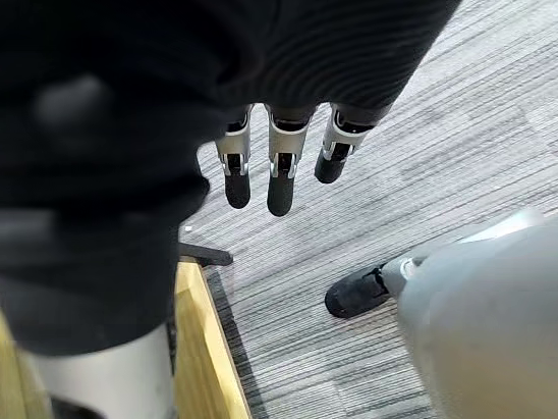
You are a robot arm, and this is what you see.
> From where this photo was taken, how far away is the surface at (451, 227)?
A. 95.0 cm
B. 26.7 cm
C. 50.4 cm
C.
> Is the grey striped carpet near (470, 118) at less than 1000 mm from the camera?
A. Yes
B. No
A.
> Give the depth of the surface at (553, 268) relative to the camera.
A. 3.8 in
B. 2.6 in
A.
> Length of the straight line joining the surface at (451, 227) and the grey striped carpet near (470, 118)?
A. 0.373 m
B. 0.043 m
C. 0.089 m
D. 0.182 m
D.
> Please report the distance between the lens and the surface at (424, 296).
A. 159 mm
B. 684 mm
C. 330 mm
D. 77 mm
A.
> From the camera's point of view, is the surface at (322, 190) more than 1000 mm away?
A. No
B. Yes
A.
